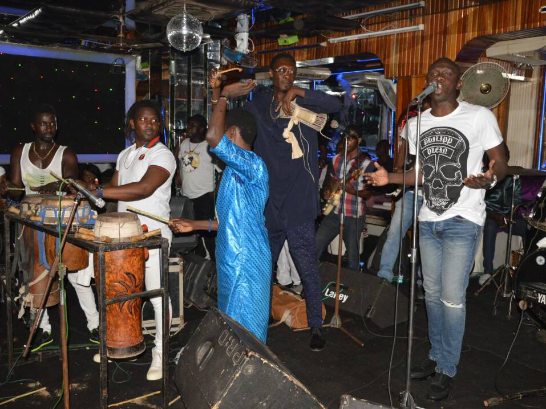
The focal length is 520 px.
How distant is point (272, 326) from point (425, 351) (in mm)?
1433

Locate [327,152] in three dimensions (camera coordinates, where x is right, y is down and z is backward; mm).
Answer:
(1353, -1289, -13085)

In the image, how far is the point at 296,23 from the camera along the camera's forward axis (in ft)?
26.7

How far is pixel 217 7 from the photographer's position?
20.3 feet

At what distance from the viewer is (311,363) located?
4.30 meters

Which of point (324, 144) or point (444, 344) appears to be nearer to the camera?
point (444, 344)

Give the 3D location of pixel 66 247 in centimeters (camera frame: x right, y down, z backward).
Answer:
(-146, 30, -368)

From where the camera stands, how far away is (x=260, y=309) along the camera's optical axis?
10.7 feet

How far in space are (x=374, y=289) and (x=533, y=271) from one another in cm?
158

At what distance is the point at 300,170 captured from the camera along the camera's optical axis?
14.4 feet

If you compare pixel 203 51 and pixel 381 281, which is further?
pixel 203 51

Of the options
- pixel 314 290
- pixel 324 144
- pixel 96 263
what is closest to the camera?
pixel 96 263

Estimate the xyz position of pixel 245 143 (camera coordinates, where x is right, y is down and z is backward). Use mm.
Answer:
(-172, -377, -3219)

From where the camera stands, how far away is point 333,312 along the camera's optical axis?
5.59 metres

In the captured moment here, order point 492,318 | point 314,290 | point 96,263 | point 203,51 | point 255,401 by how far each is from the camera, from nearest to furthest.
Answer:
point 255,401
point 96,263
point 314,290
point 492,318
point 203,51

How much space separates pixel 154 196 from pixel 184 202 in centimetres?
156

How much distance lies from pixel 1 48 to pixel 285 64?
4.02m

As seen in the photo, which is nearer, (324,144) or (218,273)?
(218,273)

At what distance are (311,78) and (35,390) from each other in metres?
8.46

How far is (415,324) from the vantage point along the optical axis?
531 centimetres

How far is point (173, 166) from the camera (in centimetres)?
383

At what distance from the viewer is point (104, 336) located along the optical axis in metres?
3.06

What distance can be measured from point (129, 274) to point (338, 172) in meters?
3.82
